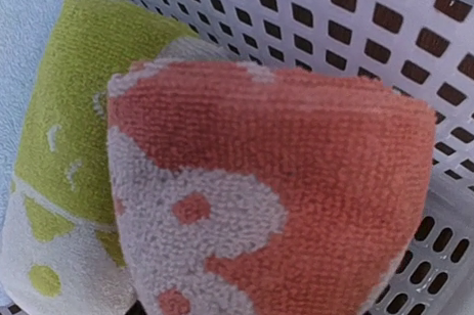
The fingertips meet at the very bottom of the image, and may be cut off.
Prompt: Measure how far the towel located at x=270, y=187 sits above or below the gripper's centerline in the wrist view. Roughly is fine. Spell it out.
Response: up by five centimetres

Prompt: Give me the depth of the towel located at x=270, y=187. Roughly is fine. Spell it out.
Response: six centimetres

